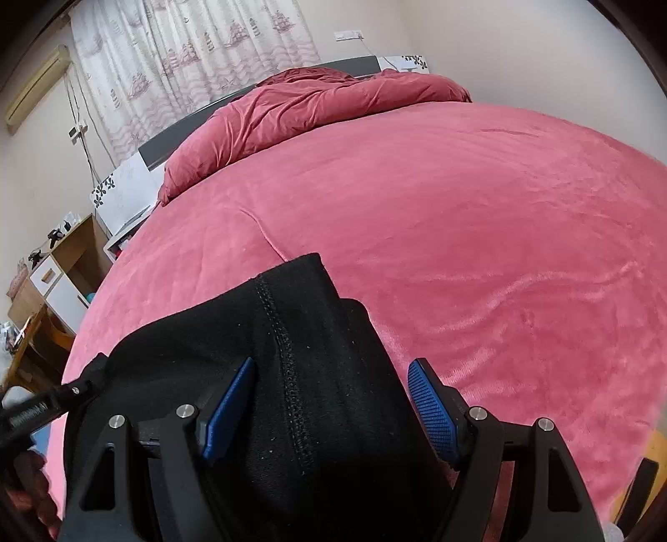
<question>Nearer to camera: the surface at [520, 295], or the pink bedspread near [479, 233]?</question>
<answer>The surface at [520, 295] is closest.</answer>
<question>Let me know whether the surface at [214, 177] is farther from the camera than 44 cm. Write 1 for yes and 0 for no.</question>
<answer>1</answer>
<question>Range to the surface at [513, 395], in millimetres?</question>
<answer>The surface at [513, 395] sits about 104 mm away.</answer>
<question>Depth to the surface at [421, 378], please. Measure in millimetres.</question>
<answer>100 mm from the camera.</answer>
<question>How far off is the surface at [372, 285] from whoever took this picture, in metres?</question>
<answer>It's roughly 0.184 m from the lens.</answer>
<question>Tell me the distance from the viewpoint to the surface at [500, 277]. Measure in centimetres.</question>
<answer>It's roughly 15.5 cm from the lens.</answer>
